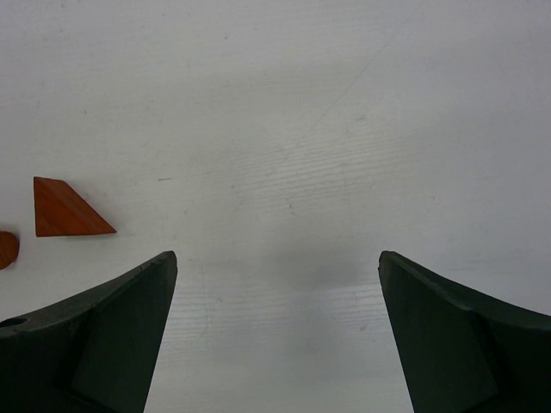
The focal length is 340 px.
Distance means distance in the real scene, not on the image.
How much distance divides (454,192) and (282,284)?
0.444 ft

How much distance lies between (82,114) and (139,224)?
0.092 m

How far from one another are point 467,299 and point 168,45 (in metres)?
0.251

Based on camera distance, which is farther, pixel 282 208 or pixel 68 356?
pixel 282 208

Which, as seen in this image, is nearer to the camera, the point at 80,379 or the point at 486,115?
the point at 80,379

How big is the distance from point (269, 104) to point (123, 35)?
4.77 inches

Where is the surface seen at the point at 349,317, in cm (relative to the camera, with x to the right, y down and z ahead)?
(4.7, 7.4, 23.6)

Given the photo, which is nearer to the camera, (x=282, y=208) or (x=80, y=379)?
(x=80, y=379)

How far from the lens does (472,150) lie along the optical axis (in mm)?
233

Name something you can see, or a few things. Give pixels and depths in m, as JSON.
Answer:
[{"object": "wedge", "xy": [66, 209], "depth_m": 0.225}]

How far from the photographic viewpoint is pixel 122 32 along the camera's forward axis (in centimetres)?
24.7

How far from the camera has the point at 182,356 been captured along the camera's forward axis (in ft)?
0.797

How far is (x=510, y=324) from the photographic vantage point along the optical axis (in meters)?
0.066

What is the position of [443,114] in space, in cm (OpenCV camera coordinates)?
(11.2, -6.8, 23.4)

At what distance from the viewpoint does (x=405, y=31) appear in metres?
0.236

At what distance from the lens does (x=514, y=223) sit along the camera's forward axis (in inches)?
9.08

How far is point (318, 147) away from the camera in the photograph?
9.39 inches

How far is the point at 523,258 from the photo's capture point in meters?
0.230
